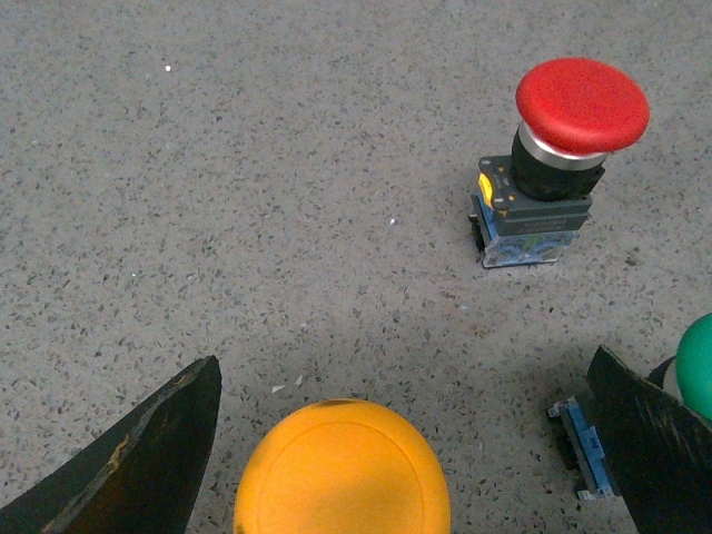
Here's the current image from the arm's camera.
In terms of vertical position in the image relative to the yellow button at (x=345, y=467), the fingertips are further up.
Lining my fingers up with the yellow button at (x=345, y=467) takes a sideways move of 1.1cm to the left.
